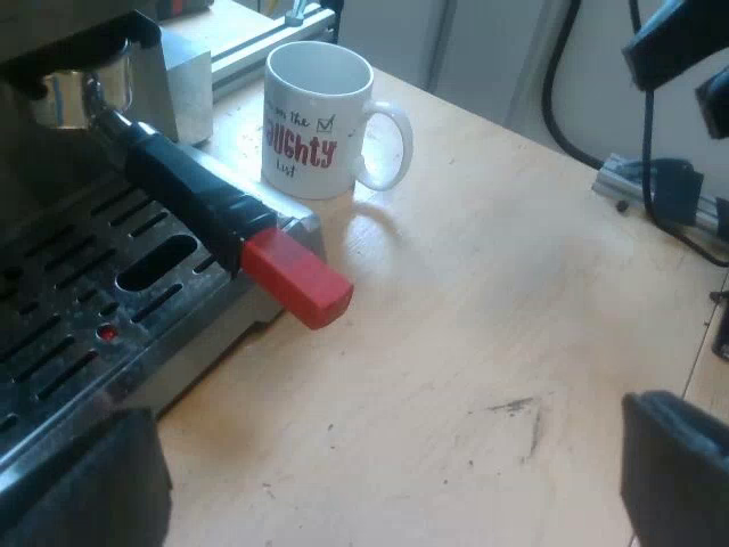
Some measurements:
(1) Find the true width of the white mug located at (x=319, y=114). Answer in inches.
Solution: 4.3 in
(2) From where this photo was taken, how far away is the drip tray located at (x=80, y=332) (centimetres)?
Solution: 35.8 cm
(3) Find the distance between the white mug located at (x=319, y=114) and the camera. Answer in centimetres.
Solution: 49.9 cm
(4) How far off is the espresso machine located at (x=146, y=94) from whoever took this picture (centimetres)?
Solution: 45.0 cm
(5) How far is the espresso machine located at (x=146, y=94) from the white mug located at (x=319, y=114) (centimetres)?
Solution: 11.8 cm
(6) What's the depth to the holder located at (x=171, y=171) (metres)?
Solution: 0.304 m
